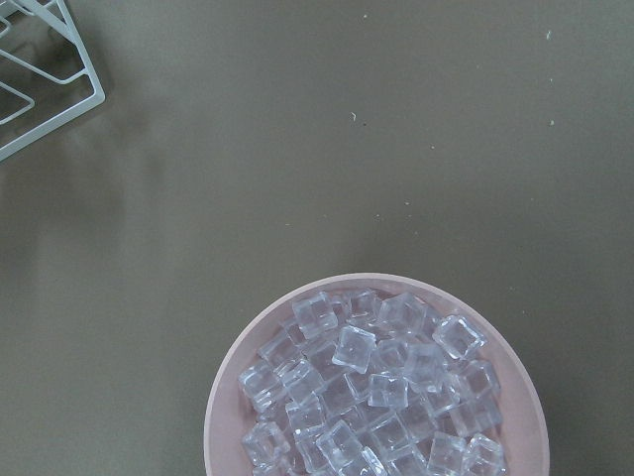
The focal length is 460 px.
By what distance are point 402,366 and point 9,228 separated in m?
0.369

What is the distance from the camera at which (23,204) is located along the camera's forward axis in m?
0.419

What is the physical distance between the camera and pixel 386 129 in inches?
14.87

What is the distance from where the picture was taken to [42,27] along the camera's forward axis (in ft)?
1.406

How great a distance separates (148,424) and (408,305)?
246 millimetres

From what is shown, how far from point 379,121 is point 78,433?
1.207 ft

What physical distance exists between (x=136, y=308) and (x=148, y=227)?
7.1cm

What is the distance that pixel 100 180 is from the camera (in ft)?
1.345

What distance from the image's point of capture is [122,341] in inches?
15.56

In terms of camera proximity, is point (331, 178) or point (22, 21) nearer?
point (331, 178)

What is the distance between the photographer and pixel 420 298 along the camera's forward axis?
0.947ft

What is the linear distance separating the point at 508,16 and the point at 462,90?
71mm

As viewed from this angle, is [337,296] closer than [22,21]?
Yes

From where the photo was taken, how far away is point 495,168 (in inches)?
14.30

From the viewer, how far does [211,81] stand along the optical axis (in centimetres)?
40.3

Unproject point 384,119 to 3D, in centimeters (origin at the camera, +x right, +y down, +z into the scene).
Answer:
(5.5, -10.0, 37.9)

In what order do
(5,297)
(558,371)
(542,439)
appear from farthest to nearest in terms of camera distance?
(5,297) > (558,371) > (542,439)

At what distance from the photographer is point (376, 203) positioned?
0.374 m

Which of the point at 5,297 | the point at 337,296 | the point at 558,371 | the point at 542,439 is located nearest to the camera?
the point at 542,439

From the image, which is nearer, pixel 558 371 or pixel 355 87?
pixel 558 371

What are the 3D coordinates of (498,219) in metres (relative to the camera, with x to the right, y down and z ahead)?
(0.141, -0.016, 0.360)

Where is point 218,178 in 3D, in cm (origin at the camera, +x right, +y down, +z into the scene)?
(-8.5, -5.3, 39.5)

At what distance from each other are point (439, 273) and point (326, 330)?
11.2 cm
